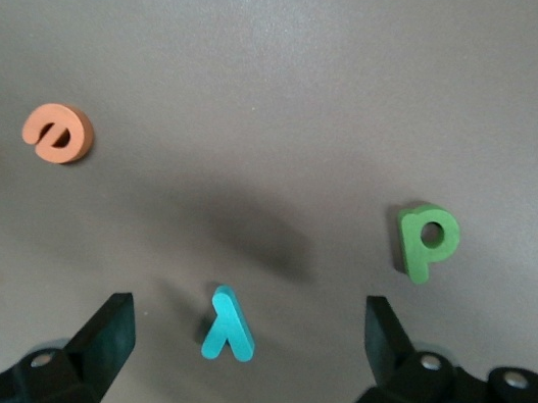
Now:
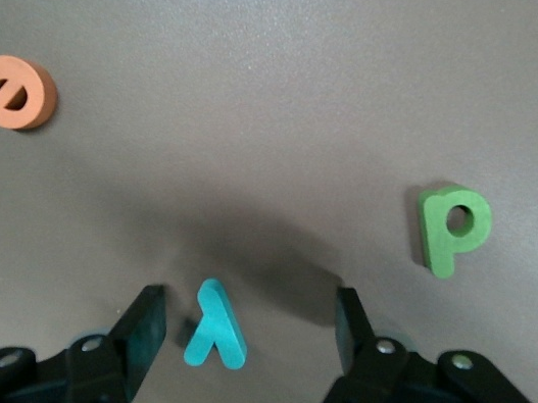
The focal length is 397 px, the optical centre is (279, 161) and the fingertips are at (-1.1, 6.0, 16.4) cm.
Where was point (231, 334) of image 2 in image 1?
[241, 331]
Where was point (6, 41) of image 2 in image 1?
[52, 90]
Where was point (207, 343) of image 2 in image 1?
[221, 339]
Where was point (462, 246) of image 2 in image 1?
[435, 256]
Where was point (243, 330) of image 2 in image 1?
[251, 328]
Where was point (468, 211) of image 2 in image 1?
[439, 227]
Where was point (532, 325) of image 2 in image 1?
[499, 323]
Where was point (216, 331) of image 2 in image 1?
[228, 329]
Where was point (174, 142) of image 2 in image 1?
[190, 171]
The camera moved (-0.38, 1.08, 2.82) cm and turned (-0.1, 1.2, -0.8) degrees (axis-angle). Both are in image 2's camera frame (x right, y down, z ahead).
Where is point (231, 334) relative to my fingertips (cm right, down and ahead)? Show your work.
Same point in image 1: (241, 331)
Lens distortion: small
Without the rotation = (241, 331) rotated by (0.1, -1.2, 0.8) degrees = (230, 330)
Disparity in y = 330 - 334 = -4 px, too small to triangulate
Depth by eye ~ 15.0 cm
Right of the camera = (x - centre x) * depth / focal length = (231 - 279) * 15.0 / 397 = -1.8 cm
Down from the camera = (y - centre y) * depth / focal length = (334 - 161) * 15.0 / 397 = 6.5 cm
Offset = (right, down, depth) - fingertips = (-1.8, 6.5, 15.0) - (-1.1, 6.0, 16.4) = (-0.7, 0.5, -1.4) cm
Is that point where the fingertips would close? yes
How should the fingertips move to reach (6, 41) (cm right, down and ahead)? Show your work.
Same point in image 1: (52, 90)
Lens distortion: small
Without the rotation = (52, 90) rotated by (0.1, -1.2, 0.8) degrees = (42, 85)
Disparity in y = 85 - 41 = 44 px
Pixels from centre = 85 - 161 = -76 px
Depth = (focal length * move down - pixels from centre * move ahead) / disparity = (397 * 1.08 - (-76) * 2.82) / 44 = (428.76 - (-214.32)) / 44 = 643.08 / 44 = 14.6 cm
Right of the camera ~ -10.2 cm
Down from the camera ~ -4.5 cm
Offset = (right, down, depth) - fingertips = (-10.2, -4.5, 14.6) - (-1.1, 6.0, 16.4) = (-9.1, -10.5, -1.8) cm
Is that point where the fingertips would close? no
